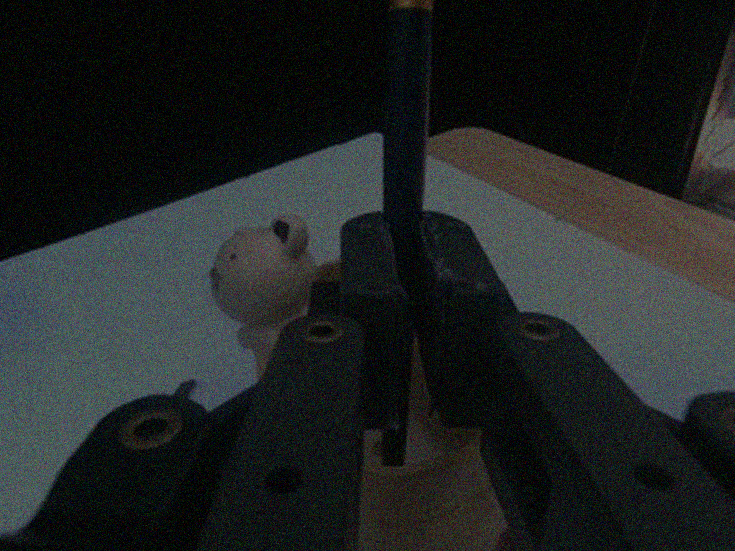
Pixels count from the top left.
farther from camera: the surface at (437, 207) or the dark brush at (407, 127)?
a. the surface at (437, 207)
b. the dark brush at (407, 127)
a
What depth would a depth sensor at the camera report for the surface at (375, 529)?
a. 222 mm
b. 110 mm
b
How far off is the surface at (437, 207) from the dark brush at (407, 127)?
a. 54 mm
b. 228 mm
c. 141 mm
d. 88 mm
b
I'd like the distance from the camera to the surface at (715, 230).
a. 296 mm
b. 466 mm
a
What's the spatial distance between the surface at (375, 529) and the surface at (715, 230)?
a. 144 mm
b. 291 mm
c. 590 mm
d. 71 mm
b
